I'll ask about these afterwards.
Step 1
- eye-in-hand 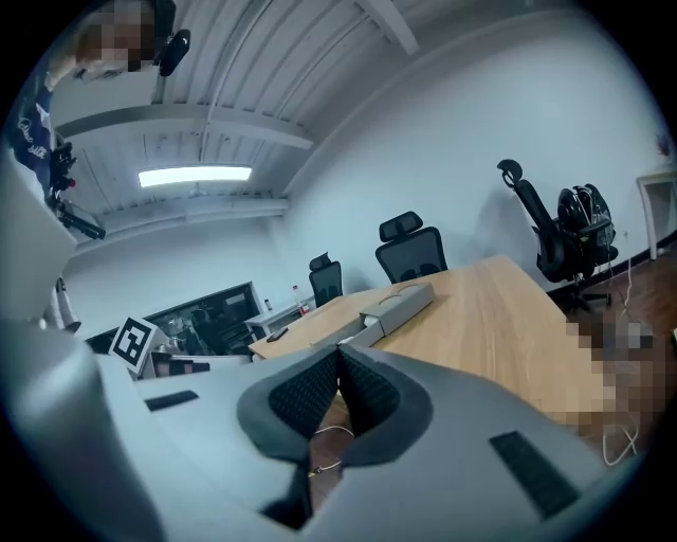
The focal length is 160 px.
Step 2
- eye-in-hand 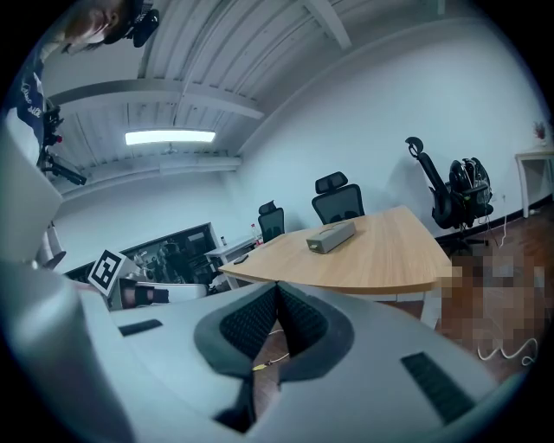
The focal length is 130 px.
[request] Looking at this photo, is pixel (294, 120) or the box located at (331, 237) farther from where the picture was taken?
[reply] pixel (294, 120)
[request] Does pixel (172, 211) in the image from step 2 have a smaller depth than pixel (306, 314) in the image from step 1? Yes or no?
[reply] no
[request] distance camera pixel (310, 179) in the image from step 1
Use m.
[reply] 2.27 m
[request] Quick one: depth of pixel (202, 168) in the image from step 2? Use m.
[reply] 2.38 m
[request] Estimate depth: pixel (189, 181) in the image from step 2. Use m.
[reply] 2.62 m
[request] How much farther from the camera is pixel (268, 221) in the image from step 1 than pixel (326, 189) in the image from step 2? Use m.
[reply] 1.60 m
